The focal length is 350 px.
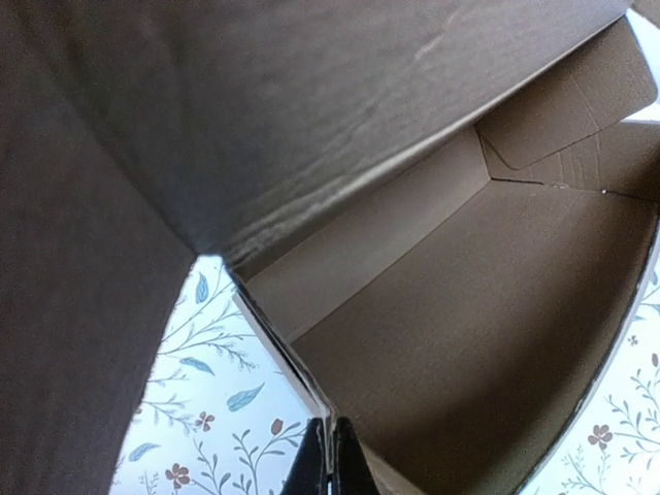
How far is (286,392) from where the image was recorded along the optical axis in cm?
22.3

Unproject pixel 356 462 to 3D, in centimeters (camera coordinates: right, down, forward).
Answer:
(0.6, 4.8, 6.6)

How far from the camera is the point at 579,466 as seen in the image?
15.0 centimetres

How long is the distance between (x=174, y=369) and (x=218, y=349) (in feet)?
0.133

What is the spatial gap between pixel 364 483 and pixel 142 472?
0.231 metres

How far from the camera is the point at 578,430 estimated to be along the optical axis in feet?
0.540

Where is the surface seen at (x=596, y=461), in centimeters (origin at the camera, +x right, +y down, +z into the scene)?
(17.2, 14.0, 14.8)

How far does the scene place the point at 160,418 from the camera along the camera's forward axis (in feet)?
0.729

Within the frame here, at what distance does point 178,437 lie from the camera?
21.1cm

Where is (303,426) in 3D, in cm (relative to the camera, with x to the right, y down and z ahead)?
(-1.5, 11.9, 20.7)

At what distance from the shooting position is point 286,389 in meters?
0.225

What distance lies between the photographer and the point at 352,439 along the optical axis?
0.075 metres

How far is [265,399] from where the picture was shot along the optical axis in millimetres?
223

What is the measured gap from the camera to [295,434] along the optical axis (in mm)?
204

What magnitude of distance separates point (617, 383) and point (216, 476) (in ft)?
0.929
